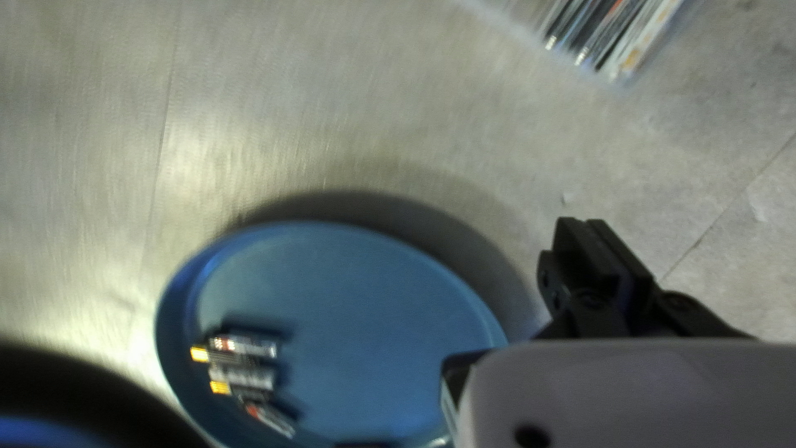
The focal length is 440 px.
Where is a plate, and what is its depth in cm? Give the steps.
Pixel: (331, 291)
Endpoints: (155, 335), (503, 332)
Apparent size = sqrt((503 - 155)^2 + (335 - 332)^2) = 348 px
Real size: about 23.8 cm
Distance = focal length * real size / apparent size = 440 * 23.8 / 348 = 30.1 cm
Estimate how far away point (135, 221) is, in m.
0.289
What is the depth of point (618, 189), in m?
0.240
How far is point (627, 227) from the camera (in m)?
0.249
